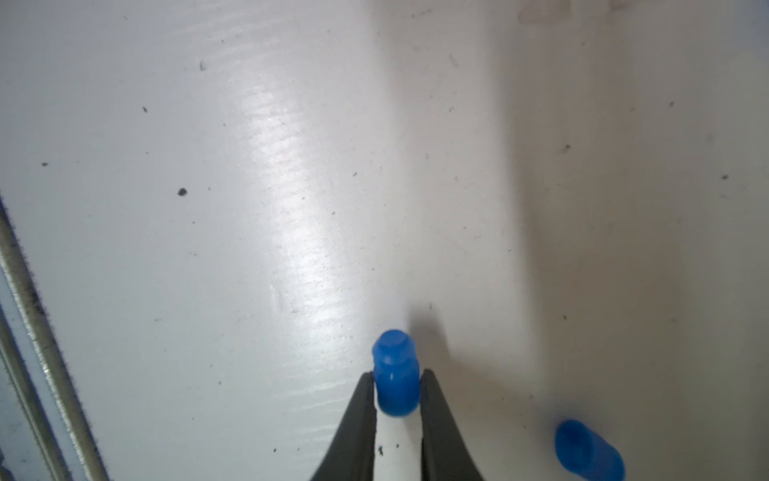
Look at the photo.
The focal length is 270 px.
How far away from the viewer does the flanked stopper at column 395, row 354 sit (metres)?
I'd say 0.087 m.
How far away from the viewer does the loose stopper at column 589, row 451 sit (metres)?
I'd say 0.095 m.
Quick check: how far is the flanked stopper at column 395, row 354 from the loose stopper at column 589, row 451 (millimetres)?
Estimated: 78 mm.
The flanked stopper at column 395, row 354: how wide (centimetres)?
1.5 cm
